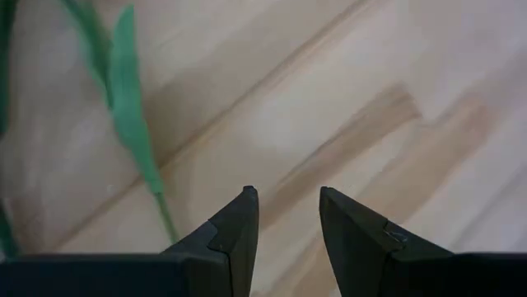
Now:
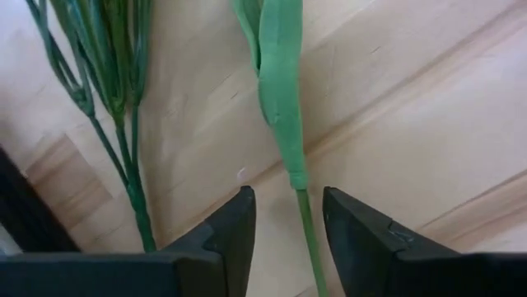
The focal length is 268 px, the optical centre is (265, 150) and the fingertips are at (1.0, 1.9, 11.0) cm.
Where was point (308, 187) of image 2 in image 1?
[163, 191]
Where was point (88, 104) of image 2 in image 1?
out of view
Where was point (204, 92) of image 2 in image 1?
[67, 127]
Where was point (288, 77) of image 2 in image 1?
[135, 113]
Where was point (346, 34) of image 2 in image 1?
[183, 77]
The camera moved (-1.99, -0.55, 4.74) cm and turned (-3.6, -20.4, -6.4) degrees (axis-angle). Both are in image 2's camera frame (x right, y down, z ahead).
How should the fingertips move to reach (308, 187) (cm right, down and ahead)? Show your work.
Same point in image 1: (163, 191)
Lens distortion: small
With the camera's turn undone = (163, 191) rotated by (3.6, 20.4, 6.4) degrees = (260, 166)
Shift in x = 260 - 308 = -48 px
Pixels from centre = 260 - 265 = -5 px
Depth = (focal length * move right - pixels from centre * move ahead) / shift = (268 * (-1.99) - (-5) * 4.74) / (-48) = (-533.32 - (-23.7)) / (-48) = -509.62 / (-48) = 10.6 cm
Right of the camera = (x - centre x) * depth / focal length = (308 - 265) * 10.6 / 268 = 1.7 cm
Down from the camera = (y - centre y) * depth / focal length = (187 - 150) * 10.6 / 268 = 1.5 cm
Offset = (right, down, depth) - fingertips = (1.7, 1.5, 10.6) - (1.0, 1.9, 11.0) = (0.7, -0.4, -0.4) cm
Between the fingers? yes
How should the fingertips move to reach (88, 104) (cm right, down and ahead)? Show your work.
Same point in image 1: out of view, so can't triangulate
Depth by eye ~ 11.1 cm
Right of the camera ~ -7.5 cm
Down from the camera ~ -2.0 cm
Offset = (right, down, depth) - fingertips = (-7.5, -2.0, 11.1) - (1.0, 1.9, 11.0) = (-8.5, -3.9, 0.1) cm
Between the fingers? no
